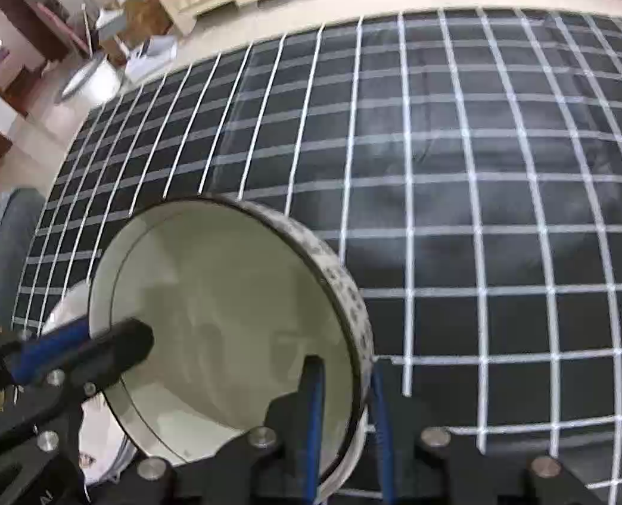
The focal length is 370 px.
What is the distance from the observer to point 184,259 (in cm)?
14.1

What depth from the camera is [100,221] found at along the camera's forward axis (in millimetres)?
398

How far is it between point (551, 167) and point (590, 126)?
0.07 metres

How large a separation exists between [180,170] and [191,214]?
27.5 cm

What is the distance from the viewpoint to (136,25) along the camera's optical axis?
138.6 cm

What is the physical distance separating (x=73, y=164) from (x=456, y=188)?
0.56 metres

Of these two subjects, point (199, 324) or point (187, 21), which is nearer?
point (199, 324)

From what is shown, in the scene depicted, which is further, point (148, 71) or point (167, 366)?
point (148, 71)

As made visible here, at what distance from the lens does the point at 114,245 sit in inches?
4.63

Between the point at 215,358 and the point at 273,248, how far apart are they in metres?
0.05

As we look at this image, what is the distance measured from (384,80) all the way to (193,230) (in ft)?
0.93

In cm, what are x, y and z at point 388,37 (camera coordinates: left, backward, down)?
(-8.2, -36.1, -25.0)

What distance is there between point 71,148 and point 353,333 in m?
0.65

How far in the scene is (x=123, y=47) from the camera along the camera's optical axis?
1366 mm

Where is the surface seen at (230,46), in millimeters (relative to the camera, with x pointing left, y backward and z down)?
(337, -1271, -825)

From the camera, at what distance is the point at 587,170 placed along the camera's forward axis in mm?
228

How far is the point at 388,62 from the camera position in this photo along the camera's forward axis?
13.51 inches

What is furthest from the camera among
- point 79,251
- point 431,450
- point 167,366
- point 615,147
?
point 79,251

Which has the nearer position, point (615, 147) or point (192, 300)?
point (192, 300)

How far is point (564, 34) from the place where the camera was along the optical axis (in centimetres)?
29.0

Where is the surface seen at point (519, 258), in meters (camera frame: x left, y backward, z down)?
(-0.145, -0.224, 0.003)

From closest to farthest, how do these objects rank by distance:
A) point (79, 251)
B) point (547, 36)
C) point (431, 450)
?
point (431, 450), point (547, 36), point (79, 251)

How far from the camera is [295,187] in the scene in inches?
12.28
